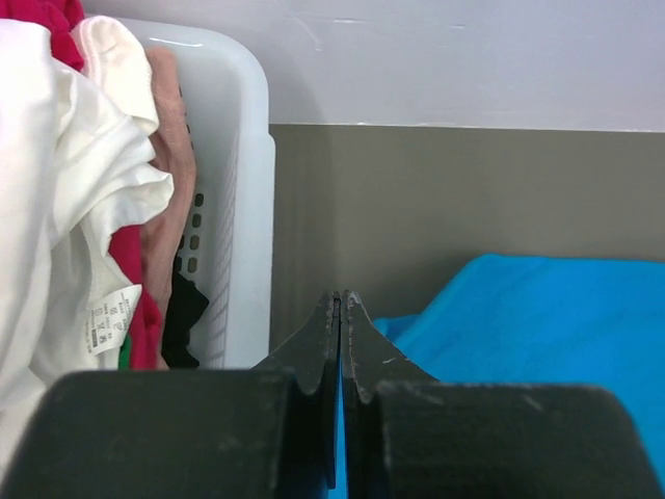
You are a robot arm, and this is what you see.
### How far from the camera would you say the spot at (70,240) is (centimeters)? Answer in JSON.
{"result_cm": 17.4}

